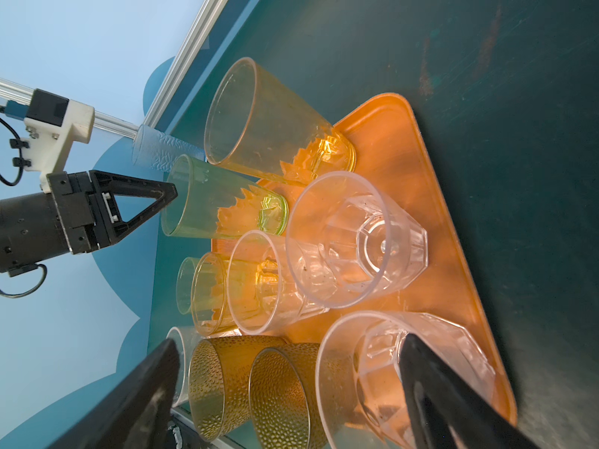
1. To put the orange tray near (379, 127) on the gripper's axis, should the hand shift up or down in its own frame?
Shift up.
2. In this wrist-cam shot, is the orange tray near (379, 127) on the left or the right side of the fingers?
Easy: right.
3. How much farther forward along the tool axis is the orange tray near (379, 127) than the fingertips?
Something like 20.3 centimetres.
